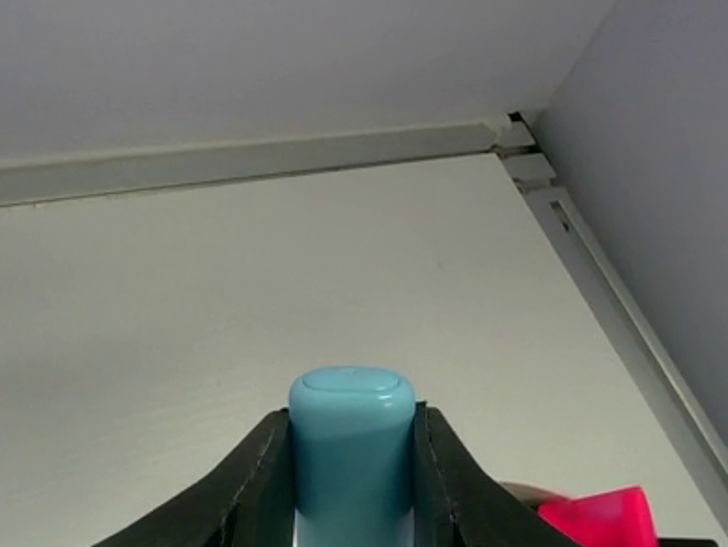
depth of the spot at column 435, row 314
roughly 38.7 cm
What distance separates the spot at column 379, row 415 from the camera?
roughly 12.9 cm
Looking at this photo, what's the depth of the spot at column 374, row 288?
roughly 38.4 cm
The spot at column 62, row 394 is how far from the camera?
roughly 30.0 cm
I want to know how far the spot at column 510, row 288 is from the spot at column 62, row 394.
roughly 23.9 cm
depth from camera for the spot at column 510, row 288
roughly 41.4 cm
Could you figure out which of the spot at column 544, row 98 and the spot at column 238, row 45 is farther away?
the spot at column 544, row 98
